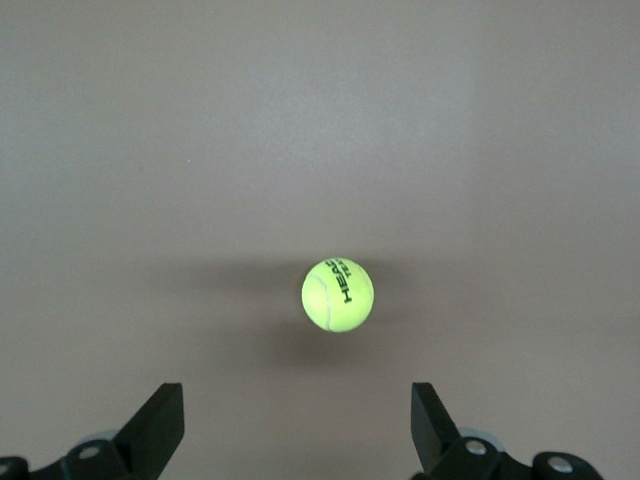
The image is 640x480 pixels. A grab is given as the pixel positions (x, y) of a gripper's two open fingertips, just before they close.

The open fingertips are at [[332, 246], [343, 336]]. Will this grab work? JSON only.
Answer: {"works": true}

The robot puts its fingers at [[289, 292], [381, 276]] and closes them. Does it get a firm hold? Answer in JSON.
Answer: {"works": true}

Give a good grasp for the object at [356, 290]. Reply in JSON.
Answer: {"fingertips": [[291, 302], [382, 283]]}

